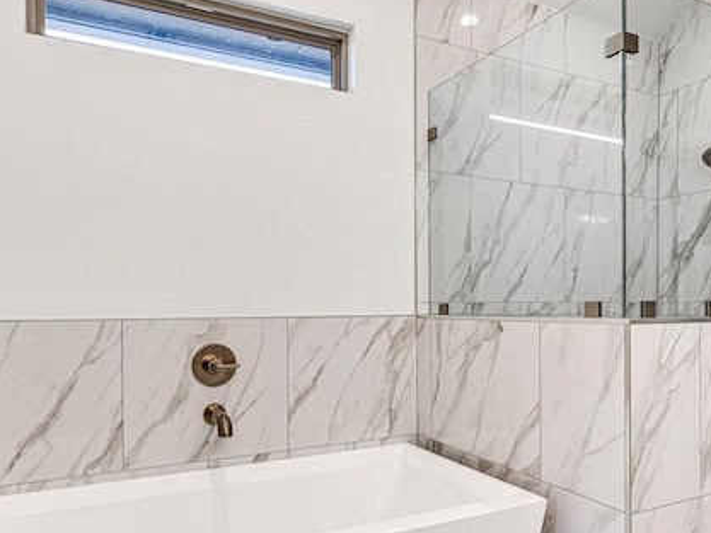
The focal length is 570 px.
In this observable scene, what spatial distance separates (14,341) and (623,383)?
183 centimetres

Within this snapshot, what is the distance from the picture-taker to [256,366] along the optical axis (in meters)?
2.14

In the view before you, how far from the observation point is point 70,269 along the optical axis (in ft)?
6.17

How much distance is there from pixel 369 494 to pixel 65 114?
1.73 meters

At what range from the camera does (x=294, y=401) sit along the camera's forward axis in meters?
2.20

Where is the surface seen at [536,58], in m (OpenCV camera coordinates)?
(0.65, -0.74, 2.17)

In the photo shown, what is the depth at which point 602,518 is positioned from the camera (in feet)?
5.22

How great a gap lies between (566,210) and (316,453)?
1303mm

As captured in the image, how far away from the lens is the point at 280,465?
2079mm

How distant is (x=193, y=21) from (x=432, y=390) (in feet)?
5.65

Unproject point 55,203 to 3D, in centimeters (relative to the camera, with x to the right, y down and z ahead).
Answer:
(-98, -20, 188)

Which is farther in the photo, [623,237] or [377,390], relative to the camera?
[377,390]

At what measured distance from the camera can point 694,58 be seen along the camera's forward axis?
72.8 inches

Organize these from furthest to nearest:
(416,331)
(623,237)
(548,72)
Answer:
(416,331) > (548,72) > (623,237)

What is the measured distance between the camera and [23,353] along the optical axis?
1.80 meters

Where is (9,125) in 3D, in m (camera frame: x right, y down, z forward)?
(-1.10, -0.44, 1.84)

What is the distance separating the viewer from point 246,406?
2113mm

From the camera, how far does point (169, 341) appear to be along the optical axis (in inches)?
78.8

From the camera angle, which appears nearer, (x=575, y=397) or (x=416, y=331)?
(x=575, y=397)

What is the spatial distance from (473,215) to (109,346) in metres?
1.47

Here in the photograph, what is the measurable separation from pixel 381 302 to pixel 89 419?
121 centimetres

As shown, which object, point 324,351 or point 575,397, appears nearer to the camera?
point 575,397

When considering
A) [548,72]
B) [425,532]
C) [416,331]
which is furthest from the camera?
[416,331]
